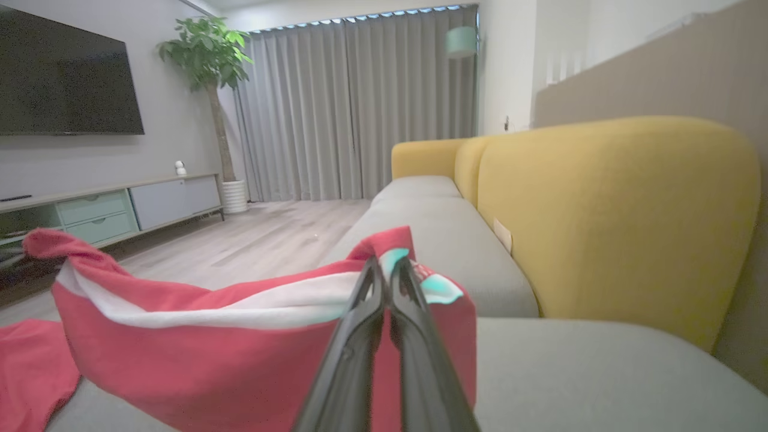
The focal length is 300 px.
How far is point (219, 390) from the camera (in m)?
0.12
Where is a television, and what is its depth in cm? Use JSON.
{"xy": [66, 78], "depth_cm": 182.2}
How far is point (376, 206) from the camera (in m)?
1.51
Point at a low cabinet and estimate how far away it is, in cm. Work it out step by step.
Position in the image: (120, 206)
Opposite edges: (104, 188), (112, 243)
Size in pixels = sqrt((112 - 104)^2 + (243 - 188)^2) = 56 px
True size: about 36.6 cm
Distance = focal length * true size / size in pixels = 300 * 36.6 / 56 = 196.1 cm
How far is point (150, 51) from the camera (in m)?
2.52
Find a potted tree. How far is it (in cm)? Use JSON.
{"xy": [206, 59], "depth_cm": 279.2}
